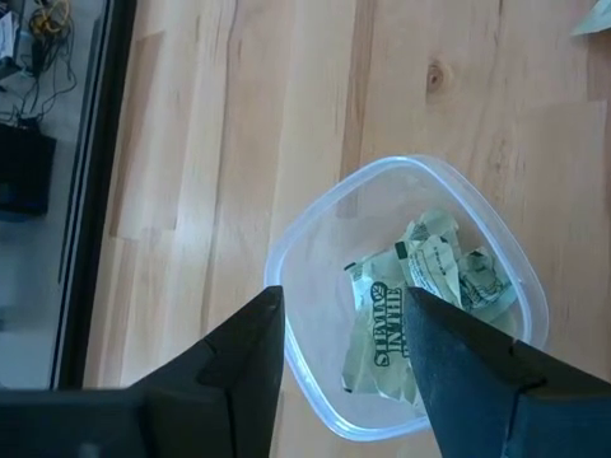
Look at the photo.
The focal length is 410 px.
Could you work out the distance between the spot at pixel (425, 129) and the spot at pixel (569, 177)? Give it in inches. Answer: ~2.5 in.
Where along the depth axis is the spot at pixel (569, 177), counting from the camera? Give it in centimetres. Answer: ~15.8 cm.
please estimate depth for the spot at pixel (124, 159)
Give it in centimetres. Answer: ~34.1 cm.
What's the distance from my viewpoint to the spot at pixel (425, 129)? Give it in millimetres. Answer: ~195 mm.
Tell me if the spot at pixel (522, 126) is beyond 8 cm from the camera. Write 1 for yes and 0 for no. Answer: 1
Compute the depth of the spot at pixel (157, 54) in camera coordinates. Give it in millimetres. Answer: ~334 mm.
